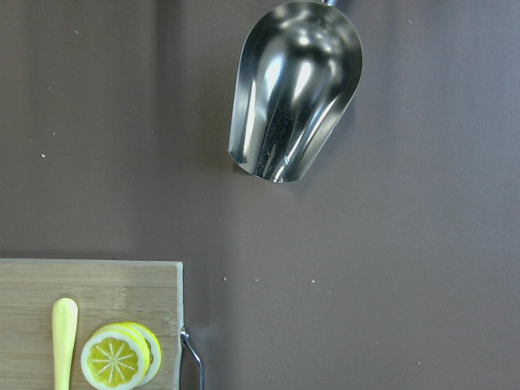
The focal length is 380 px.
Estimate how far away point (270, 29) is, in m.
0.302
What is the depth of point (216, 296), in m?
0.351
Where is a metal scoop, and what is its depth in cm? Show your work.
Location: (301, 65)
Opposite edges: (236, 80), (350, 99)
Span in the image = √((350 − 236)² + (99 − 80)²) = 116 px
Physical span ≈ 9.4 cm
Distance = focal length × physical span ÷ span in the image = 380 × 9.4 ÷ 116 = 30.8 cm
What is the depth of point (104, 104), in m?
0.350
